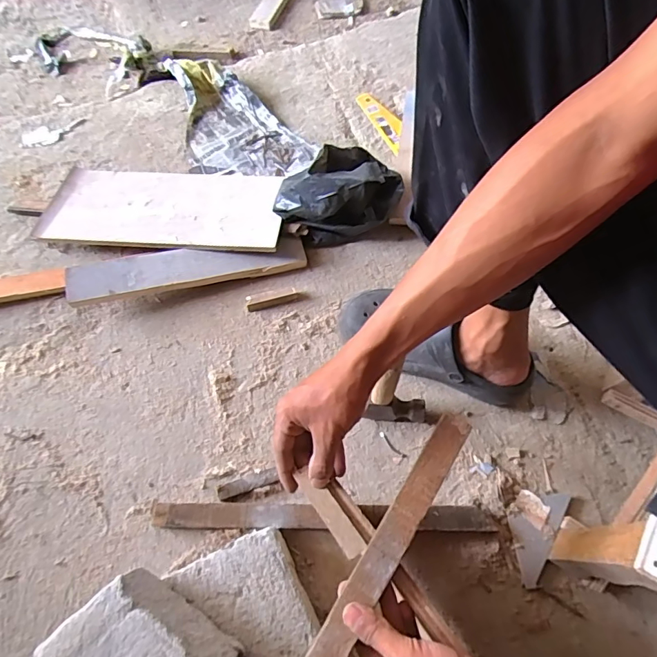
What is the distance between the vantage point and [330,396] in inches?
15.98

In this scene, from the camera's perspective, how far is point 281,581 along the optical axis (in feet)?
1.633

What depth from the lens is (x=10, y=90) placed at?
3.246 ft

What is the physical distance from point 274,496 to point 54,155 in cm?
74.4

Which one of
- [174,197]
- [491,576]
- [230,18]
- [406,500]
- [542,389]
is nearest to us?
[406,500]

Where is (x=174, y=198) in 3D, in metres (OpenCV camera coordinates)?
(-0.259, -0.219, 0.773)

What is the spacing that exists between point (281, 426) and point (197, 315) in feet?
1.127

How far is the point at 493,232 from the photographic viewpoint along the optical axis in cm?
32.0

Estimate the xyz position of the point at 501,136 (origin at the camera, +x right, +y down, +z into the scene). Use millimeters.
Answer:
(134, -149, 357)

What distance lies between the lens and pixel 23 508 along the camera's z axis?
60.1cm

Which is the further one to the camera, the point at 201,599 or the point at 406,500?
the point at 201,599

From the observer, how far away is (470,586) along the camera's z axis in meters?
0.549

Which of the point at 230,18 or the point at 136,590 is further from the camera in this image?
the point at 230,18

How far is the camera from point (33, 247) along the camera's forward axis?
30.33 inches

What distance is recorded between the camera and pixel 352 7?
1106mm

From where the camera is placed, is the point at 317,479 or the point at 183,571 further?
the point at 183,571

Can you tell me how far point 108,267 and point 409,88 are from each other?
0.667 meters

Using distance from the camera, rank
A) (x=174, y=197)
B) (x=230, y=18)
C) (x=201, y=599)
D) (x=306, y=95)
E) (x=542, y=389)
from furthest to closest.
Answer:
1. (x=230, y=18)
2. (x=306, y=95)
3. (x=174, y=197)
4. (x=542, y=389)
5. (x=201, y=599)

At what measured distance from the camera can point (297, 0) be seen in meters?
1.109

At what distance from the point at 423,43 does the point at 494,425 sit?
1.550 ft

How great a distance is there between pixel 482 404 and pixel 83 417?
0.562 meters

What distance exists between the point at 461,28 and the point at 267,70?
74.0 centimetres

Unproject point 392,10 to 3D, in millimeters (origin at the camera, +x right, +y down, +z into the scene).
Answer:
(152, -756, 1093)
